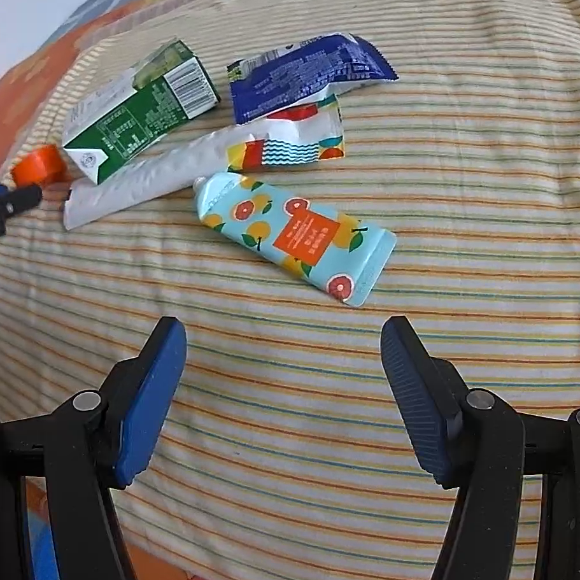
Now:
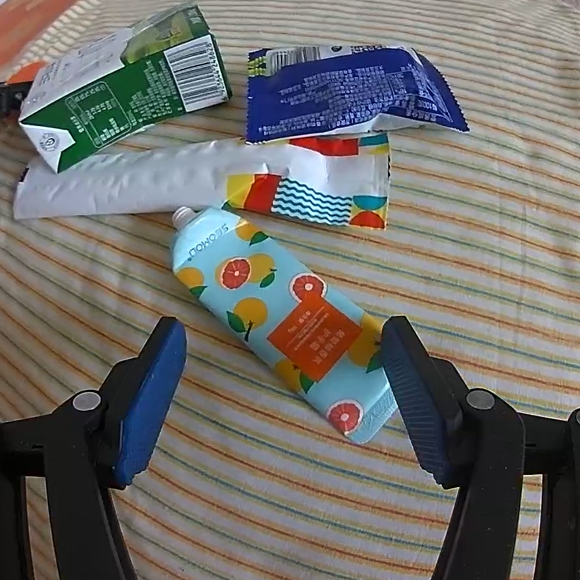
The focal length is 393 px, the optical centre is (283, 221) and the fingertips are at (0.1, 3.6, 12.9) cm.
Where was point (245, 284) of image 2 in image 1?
[252, 214]
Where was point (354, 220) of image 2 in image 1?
[321, 156]
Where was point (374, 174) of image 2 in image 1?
[330, 123]
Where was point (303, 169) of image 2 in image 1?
[279, 132]
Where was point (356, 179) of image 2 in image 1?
[318, 130]
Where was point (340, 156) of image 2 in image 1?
[305, 118]
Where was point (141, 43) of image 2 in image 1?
[145, 74]
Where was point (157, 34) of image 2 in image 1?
[155, 65]
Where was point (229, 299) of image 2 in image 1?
[242, 226]
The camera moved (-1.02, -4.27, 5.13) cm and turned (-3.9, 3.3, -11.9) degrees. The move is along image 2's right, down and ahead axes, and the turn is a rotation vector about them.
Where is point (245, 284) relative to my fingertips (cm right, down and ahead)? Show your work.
Match in image 1: (252, 214)
Lens distortion: small
Corrected for the turn = (252, 214) rotated by (3.9, -3.3, 11.9) degrees = (234, 179)
Disparity in y = 179 − 284 = -105 px
Pixels from centre = 179 − 221 = -42 px
Depth = (focal length × move down − pixels from centre × move ahead) ÷ disparity = (393 × (-4.27) − (-42) × 5.13) ÷ (-105) = (-1678.11 − (-215.46)) ÷ (-105) = -1462.65 ÷ (-105) = 13.9 cm
Right of the camera = (x − centre x) × depth ÷ focal length = (245 − 283) × 13.9 ÷ 393 = -1.3 cm
Down from the camera = (y − centre y) × depth ÷ focal length = (284 − 221) × 13.9 ÷ 393 = 2.2 cm
From the fingertips = (right, down, depth) − fingertips = (-1.3, 2.2, 13.9) − (0.1, 3.6, 12.9) = (-1.4, -1.4, 1.0) cm
If I closed now, would that point be between the fingertips? maybe
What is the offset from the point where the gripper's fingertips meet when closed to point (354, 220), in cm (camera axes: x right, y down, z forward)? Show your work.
Match in image 1: (321, 156)
Lens distortion: small
Corrected for the turn = (321, 156) rotated by (3.9, -3.3, 11.9) degrees = (314, 136)
Disparity in y = 136 − 220 = -84 px
Pixels from centre = 136 − 221 = -85 px
Depth = (focal length × move down − pixels from centre × move ahead) ÷ disparity = (393 × (-4.27) − (-85) × 5.13) ÷ (-84) = (-1678.11 − (-436.05)) ÷ (-84) = -1242.06 ÷ (-84) = 14.8 cm
Right of the camera = (x − centre x) × depth ÷ focal length = (354 − 283) × 14.8 ÷ 393 = 2.7 cm
Down from the camera = (y − centre y) × depth ÷ focal length = (220 − 221) × 14.8 ÷ 393 = 0.0 cm
From the fingertips = (right, down, depth) − fingertips = (2.7, 0.0, 14.8) − (0.1, 3.6, 12.9) = (2.6, -3.6, 1.9) cm
If I closed now, would that point be between the fingertips? no
